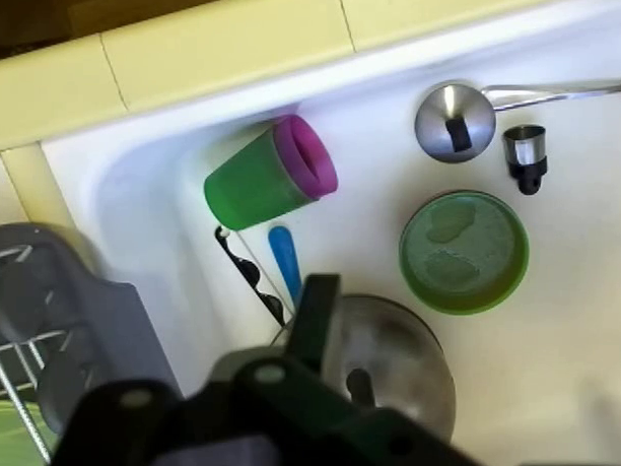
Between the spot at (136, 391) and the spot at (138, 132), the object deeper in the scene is the spot at (138, 132).
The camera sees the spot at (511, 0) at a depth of 0.463 metres.
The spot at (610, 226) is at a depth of 0.697 metres.
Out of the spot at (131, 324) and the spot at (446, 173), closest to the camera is the spot at (131, 324).
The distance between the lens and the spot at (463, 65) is 0.644 metres.
